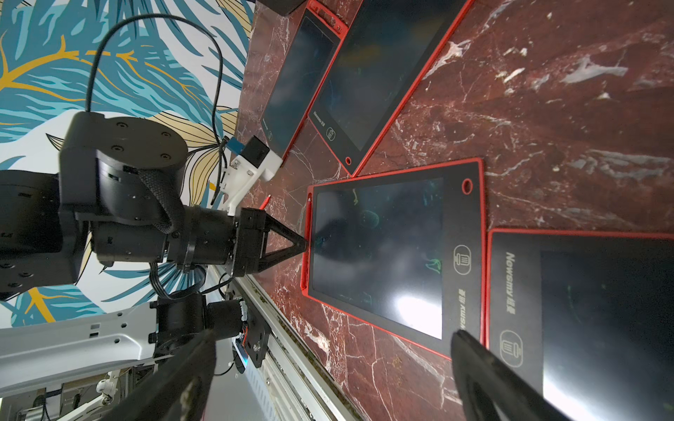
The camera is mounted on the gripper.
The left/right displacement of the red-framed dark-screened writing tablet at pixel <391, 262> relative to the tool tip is 5.7cm to the right.
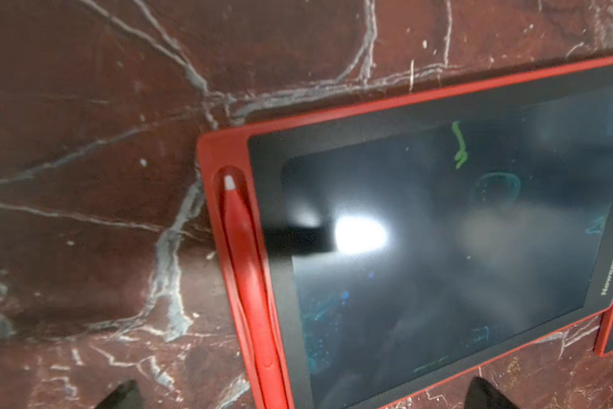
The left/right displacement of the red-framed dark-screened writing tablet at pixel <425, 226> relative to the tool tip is 5.1cm to the right.
